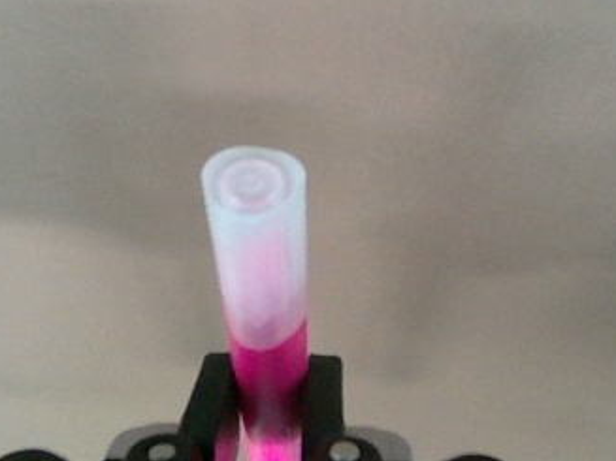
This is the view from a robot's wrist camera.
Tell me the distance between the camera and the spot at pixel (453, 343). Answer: 23.9 centimetres from the camera.
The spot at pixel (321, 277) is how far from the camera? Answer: It's roughly 22.6 centimetres from the lens.
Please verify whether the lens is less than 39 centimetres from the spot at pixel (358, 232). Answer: Yes.
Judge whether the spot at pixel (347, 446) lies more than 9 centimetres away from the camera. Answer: Yes.
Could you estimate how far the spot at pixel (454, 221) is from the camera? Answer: About 20.8 centimetres from the camera.
